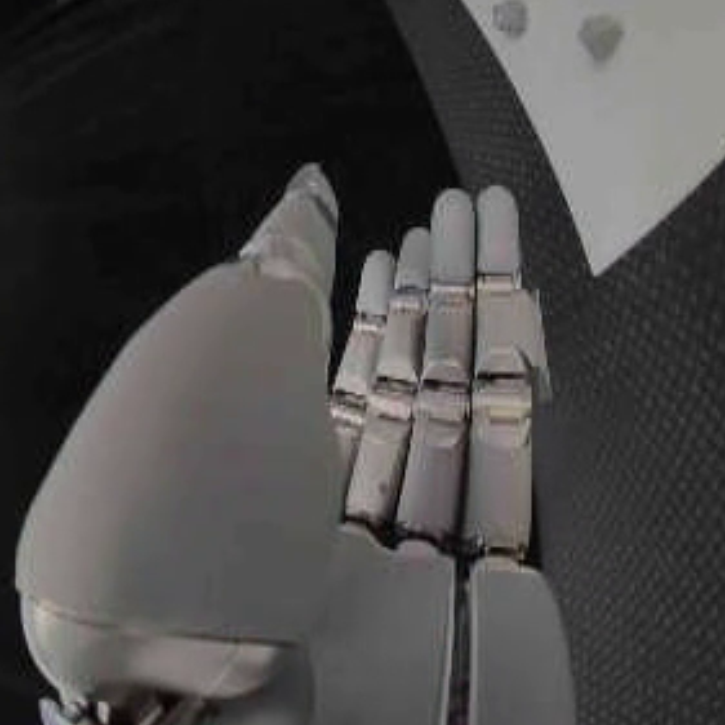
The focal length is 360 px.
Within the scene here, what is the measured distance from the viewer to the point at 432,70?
31.5cm

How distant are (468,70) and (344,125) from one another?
0.501 metres

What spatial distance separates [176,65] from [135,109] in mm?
166

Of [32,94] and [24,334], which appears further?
[32,94]

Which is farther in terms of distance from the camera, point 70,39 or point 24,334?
point 70,39

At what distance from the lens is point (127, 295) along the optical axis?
61.1cm

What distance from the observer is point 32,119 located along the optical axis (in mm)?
735

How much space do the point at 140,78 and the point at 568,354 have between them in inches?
46.14

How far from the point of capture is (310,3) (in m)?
0.836

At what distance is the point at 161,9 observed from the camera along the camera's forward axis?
853 mm

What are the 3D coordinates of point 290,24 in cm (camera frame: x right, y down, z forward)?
(-16.3, -77.4, 80.8)

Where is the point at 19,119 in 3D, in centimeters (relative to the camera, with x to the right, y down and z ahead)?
(-122.0, -71.5, 73.3)

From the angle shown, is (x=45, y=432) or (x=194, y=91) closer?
(x=45, y=432)

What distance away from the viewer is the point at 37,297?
1.946 ft

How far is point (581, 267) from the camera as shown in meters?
0.223

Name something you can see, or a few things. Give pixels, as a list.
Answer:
- board (677,6)

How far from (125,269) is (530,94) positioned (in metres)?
0.753

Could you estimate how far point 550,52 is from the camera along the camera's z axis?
193 mm
